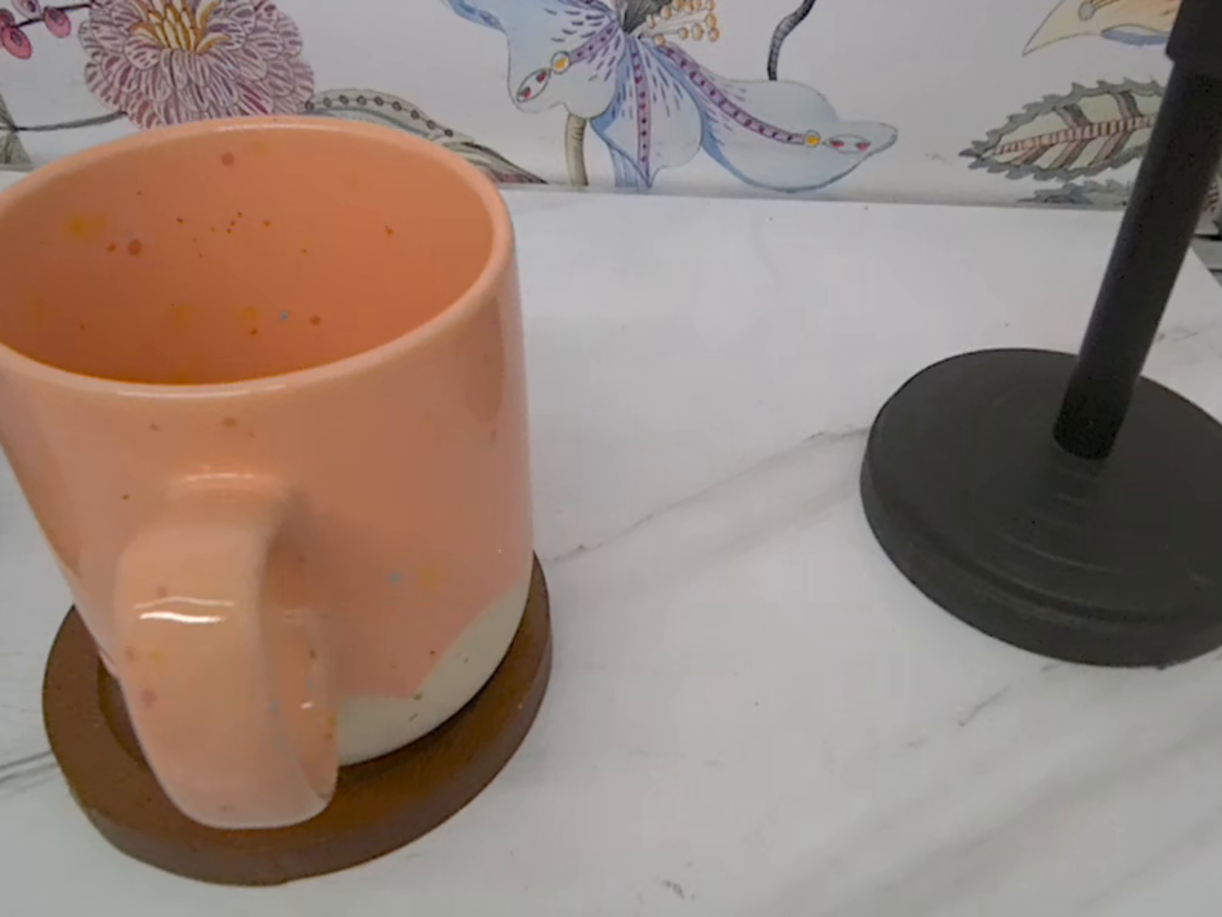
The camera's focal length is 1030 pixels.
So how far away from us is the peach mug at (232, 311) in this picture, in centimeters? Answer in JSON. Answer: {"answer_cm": 21.7}
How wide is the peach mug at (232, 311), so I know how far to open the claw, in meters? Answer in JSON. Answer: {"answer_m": 0.080}
